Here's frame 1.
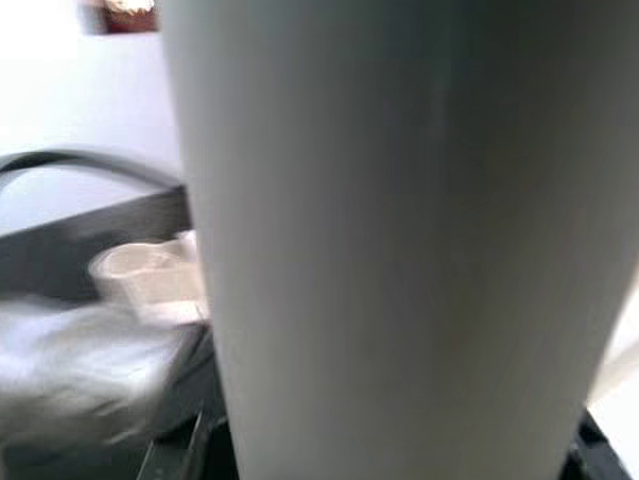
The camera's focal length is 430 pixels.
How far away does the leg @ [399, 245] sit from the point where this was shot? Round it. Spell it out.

Four centimetres.

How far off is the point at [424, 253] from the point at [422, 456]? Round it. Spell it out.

Three centimetres.

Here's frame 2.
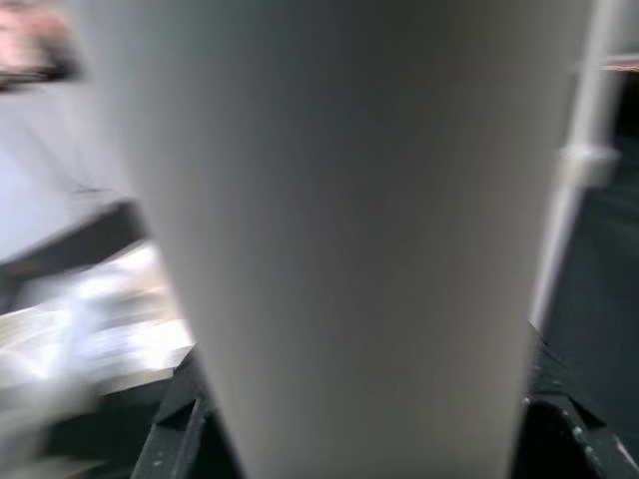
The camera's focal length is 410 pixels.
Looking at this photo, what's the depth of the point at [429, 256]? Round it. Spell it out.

Five centimetres.

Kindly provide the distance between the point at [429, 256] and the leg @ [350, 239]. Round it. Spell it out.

One centimetre.

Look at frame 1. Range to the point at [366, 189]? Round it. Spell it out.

Four centimetres.

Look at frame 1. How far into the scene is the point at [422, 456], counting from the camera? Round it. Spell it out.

Six centimetres.

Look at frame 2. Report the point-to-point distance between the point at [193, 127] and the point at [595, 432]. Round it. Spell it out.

Seven centimetres.

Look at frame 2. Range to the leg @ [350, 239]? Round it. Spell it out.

Five centimetres.

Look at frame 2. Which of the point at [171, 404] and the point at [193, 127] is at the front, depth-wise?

The point at [193, 127].

